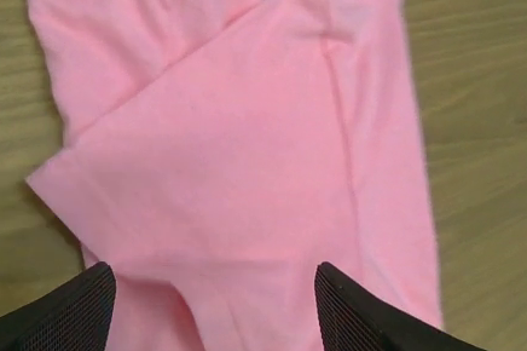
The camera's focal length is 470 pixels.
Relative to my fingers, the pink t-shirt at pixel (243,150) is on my right.
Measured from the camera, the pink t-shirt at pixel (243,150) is ten inches away.
